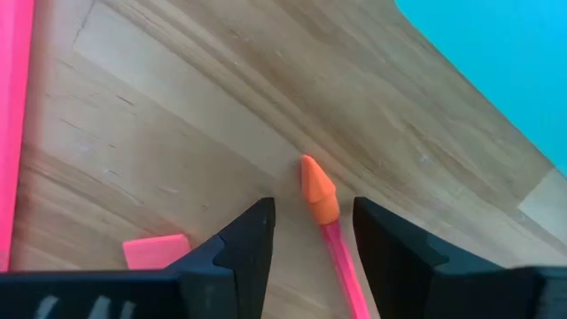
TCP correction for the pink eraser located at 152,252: 6.1 cm to the left, 1.5 cm down
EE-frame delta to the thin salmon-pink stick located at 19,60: 9.1 cm to the left, 5.3 cm up, 0.5 cm back
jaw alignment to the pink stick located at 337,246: 0.9 cm to the right, 1.7 cm down
